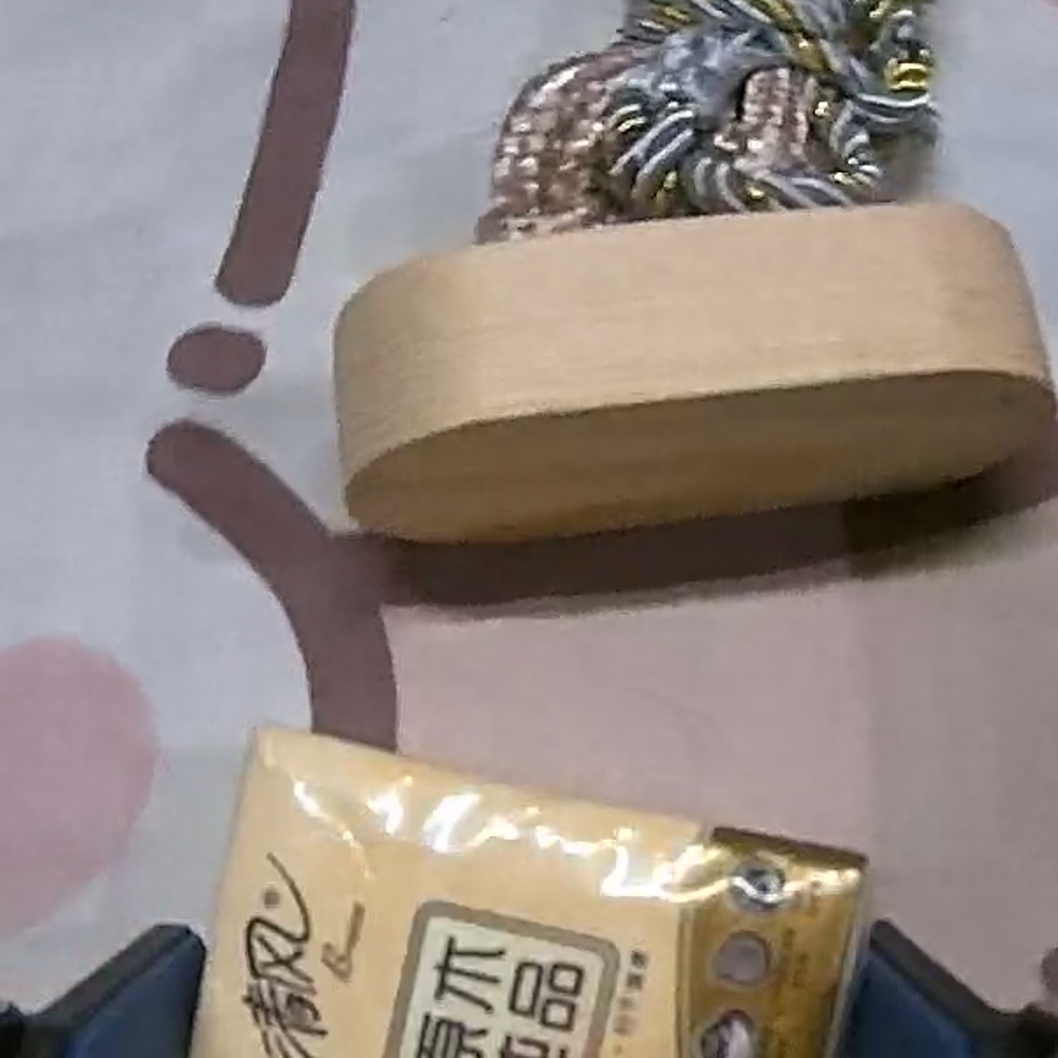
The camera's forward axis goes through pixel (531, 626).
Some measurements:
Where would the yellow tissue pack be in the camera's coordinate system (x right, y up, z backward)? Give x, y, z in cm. -0.3, -3.9, -12.2
